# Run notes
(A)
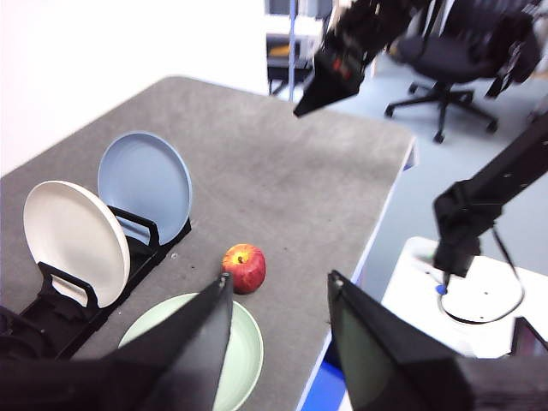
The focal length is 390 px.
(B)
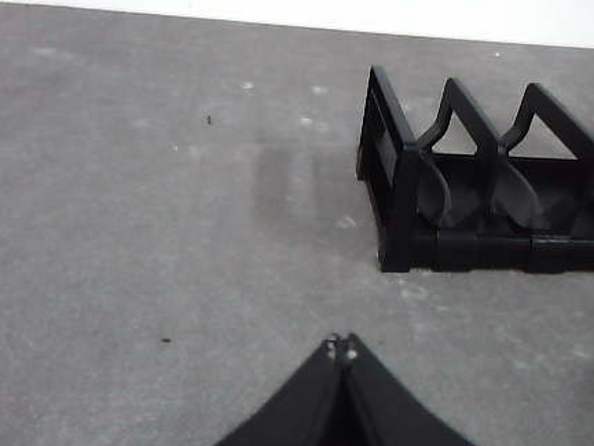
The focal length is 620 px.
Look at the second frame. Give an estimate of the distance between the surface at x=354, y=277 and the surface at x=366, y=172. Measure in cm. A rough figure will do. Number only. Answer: 11
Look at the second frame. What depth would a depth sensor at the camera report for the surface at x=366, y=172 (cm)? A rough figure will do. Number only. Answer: 42
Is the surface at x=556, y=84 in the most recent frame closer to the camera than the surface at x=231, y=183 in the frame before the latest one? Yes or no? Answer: yes
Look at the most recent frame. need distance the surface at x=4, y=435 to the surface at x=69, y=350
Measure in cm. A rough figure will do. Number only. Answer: 5
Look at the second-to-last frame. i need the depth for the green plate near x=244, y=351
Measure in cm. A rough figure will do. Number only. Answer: 54
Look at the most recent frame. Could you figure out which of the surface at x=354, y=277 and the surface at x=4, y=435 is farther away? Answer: surface at x=354, y=277
